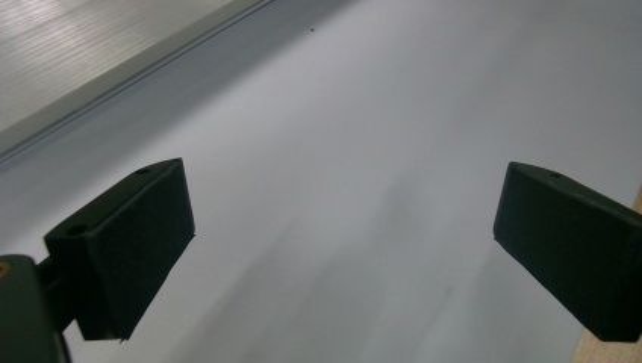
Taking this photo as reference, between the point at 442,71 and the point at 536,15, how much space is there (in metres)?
0.10

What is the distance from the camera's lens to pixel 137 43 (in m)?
0.18

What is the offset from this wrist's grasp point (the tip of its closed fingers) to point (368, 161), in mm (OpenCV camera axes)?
(13, -12, 49)

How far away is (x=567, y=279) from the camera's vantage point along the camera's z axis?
0.07 metres

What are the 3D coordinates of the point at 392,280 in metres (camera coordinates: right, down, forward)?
(0.028, 0.039, 0.129)

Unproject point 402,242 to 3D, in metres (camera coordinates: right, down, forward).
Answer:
(0.034, 0.026, 0.137)

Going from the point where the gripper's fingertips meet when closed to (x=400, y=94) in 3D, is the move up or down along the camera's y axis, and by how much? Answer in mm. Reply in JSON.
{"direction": "up", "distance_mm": 51}

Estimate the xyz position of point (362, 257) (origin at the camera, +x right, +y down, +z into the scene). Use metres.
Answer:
(0.017, 0.031, 0.134)

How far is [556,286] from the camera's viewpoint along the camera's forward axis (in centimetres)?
7.4

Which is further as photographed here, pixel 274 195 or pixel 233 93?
pixel 233 93

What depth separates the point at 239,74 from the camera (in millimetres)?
192

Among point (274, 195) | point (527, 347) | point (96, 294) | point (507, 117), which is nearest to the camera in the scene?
point (96, 294)

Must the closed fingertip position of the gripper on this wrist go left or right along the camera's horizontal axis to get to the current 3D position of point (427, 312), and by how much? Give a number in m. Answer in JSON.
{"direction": "right", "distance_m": 0.030}

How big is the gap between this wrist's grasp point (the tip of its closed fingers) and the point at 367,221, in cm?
3.6

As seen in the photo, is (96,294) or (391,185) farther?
(391,185)

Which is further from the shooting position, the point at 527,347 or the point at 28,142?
the point at 28,142

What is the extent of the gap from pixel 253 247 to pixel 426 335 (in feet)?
0.24

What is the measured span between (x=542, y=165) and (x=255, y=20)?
0.19m

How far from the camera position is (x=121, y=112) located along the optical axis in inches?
6.87

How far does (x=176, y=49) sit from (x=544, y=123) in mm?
212

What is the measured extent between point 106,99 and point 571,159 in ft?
0.80

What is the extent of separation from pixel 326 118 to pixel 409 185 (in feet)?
0.18

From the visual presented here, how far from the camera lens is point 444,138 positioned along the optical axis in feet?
0.55

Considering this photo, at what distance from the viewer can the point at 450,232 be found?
5.54 inches

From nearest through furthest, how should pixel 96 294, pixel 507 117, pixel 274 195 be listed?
pixel 96 294 < pixel 274 195 < pixel 507 117

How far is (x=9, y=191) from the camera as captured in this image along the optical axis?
148 millimetres

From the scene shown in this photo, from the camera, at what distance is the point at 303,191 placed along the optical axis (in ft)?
0.49
